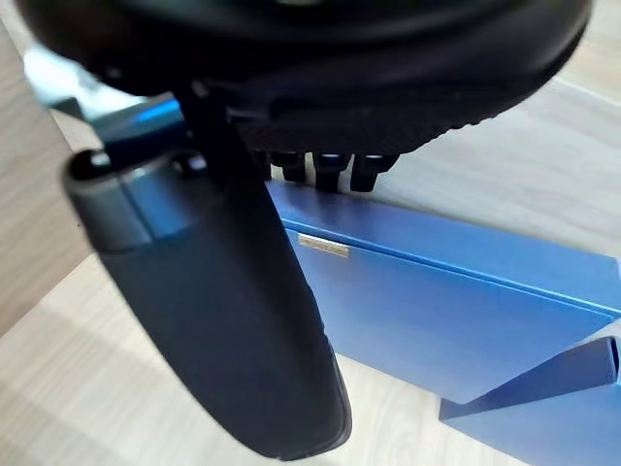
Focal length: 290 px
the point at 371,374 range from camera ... 0.399 m
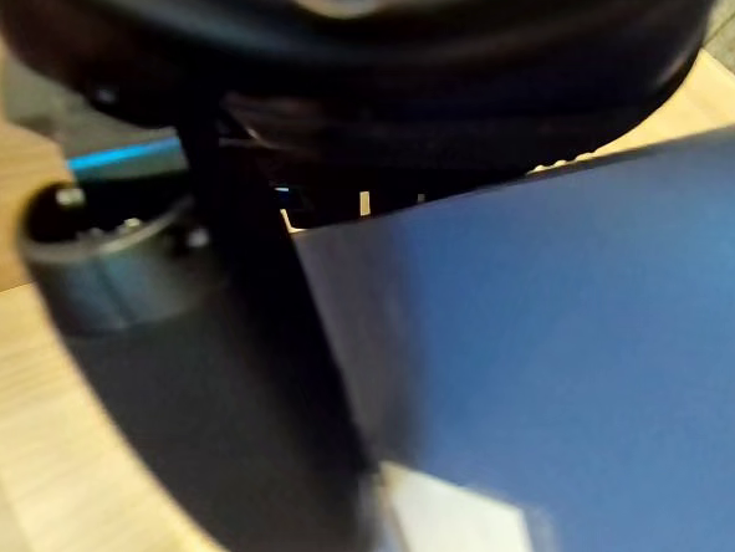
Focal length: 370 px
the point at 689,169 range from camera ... 0.060 m
